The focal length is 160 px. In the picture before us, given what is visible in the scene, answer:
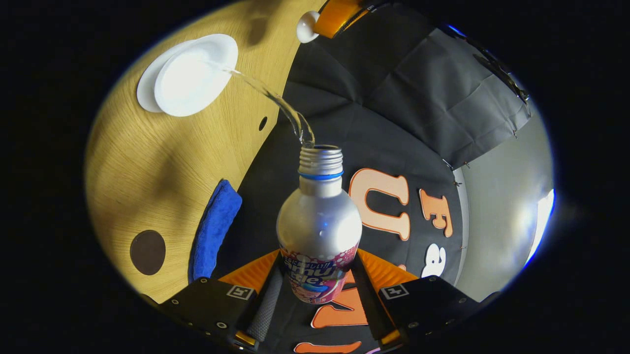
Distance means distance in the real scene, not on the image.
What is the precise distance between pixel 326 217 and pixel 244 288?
2.80 inches

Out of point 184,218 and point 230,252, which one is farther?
point 230,252

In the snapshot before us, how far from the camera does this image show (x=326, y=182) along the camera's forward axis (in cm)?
8.9

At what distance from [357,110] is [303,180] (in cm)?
63.9

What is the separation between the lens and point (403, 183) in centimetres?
57.6

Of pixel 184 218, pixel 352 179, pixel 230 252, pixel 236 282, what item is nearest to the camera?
pixel 236 282

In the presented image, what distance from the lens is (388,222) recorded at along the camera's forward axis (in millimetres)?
488

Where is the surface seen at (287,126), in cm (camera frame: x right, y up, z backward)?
(-11.1, 23.7, -56.4)

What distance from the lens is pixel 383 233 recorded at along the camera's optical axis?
468 millimetres

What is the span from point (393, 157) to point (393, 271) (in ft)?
2.043

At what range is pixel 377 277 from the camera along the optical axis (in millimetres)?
82

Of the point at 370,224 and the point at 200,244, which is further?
the point at 370,224

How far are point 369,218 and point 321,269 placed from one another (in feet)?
1.392

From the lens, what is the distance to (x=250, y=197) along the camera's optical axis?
0.451 metres

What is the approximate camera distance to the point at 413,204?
1.842ft

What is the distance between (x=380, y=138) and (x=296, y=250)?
2.109 feet

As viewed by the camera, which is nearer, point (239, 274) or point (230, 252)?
point (239, 274)

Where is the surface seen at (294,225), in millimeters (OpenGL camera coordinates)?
(-13, -30, -90)

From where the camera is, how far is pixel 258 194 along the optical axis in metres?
0.460

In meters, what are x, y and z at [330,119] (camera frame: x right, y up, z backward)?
(0.055, 0.278, -0.579)

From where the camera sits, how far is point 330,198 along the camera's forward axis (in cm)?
9.3

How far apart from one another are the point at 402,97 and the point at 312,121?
0.440m

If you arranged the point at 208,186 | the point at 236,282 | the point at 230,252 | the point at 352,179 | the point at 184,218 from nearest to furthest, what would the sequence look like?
the point at 236,282
the point at 184,218
the point at 208,186
the point at 230,252
the point at 352,179
